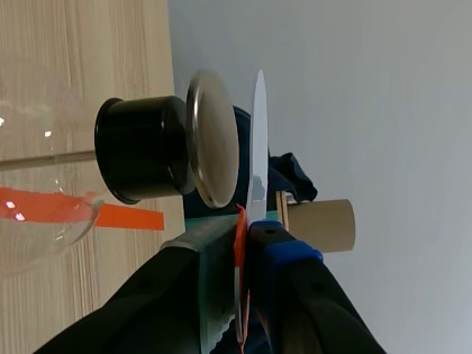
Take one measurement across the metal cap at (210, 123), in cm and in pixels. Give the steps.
True span ≈ 4.7 cm
Endpoints: (207, 70), (217, 207)
Span in the image = √((217 - 207)² + (207 - 70)²) = 137 px
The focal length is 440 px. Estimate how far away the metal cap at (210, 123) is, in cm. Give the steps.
Distance = focal length × true span / span in the image = 440 × 4.7 / 137 = 15.1 cm
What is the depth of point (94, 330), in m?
0.072
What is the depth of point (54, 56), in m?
0.314
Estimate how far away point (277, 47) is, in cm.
95.2
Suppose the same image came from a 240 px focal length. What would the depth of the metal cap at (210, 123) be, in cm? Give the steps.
Distance = focal length × true span / span in the image = 240 × 4.7 / 137 = 8.2 cm
